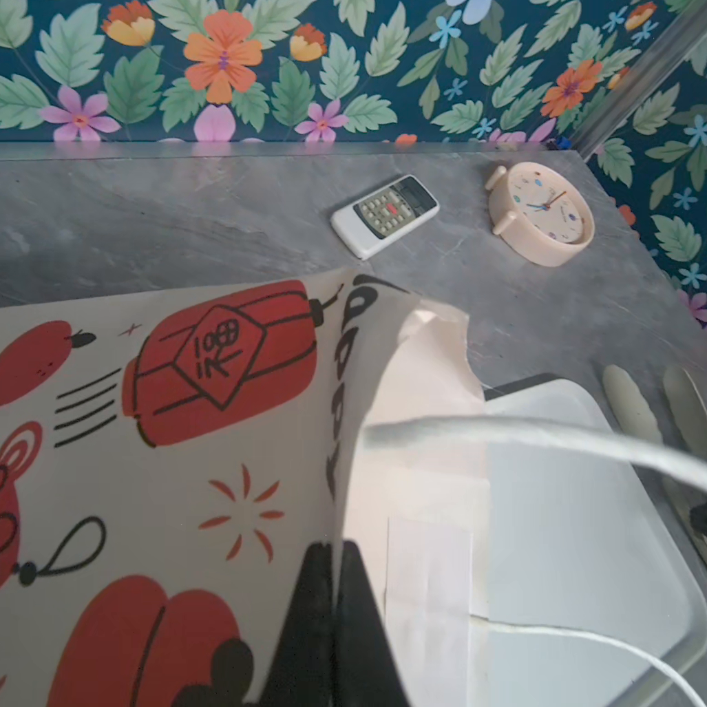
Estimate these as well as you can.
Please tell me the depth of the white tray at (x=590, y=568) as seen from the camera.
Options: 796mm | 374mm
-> 374mm
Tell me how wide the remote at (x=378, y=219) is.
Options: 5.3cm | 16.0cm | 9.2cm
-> 5.3cm
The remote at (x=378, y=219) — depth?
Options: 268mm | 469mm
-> 469mm
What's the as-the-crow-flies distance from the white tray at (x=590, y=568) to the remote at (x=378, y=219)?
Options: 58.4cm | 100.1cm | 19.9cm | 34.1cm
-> 34.1cm
